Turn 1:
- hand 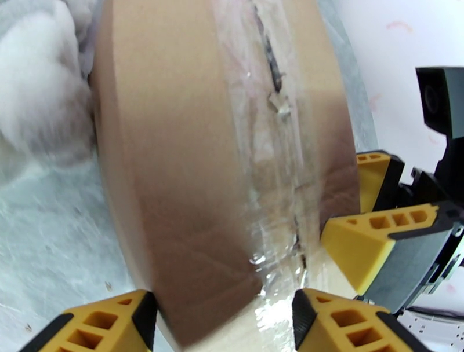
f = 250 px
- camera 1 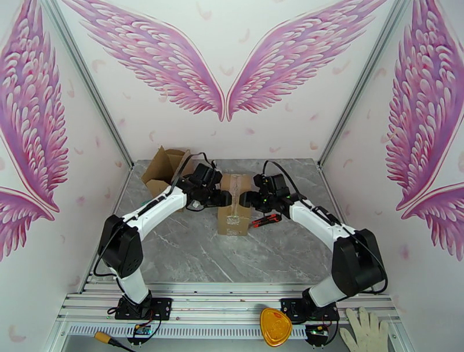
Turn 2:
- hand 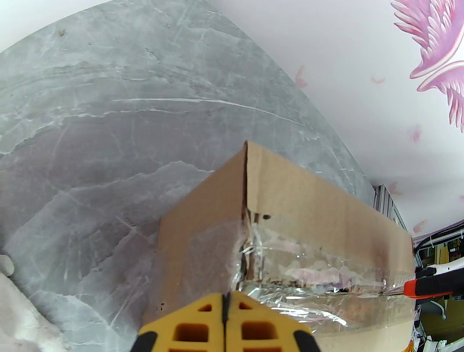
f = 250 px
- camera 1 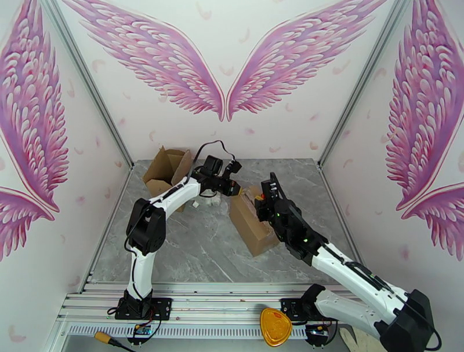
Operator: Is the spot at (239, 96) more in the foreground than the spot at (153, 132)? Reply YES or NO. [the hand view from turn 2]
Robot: NO
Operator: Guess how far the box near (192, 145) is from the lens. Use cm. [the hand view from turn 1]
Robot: It's about 8.0 cm away.
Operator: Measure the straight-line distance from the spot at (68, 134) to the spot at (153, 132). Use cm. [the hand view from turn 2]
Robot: 10.4 cm
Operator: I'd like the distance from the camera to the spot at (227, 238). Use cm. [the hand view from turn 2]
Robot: The depth is 11.0 cm.
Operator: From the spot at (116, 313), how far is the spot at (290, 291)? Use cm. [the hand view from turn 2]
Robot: ~17.6 cm
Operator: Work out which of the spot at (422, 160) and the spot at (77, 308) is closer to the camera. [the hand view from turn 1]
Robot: Pretty sure it's the spot at (77, 308).
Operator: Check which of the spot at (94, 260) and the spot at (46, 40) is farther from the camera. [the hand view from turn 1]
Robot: I'd go with the spot at (94, 260).
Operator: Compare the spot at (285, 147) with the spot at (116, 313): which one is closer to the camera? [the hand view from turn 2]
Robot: The nearer one is the spot at (116, 313).
